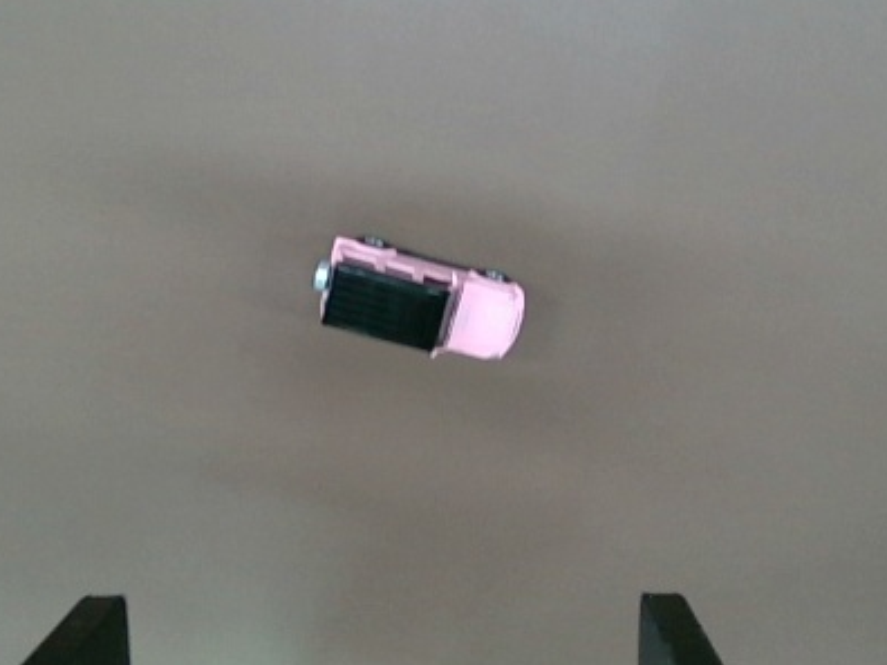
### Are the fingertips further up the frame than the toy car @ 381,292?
no

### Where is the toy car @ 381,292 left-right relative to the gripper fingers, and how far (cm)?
left by 2.6 centimeters

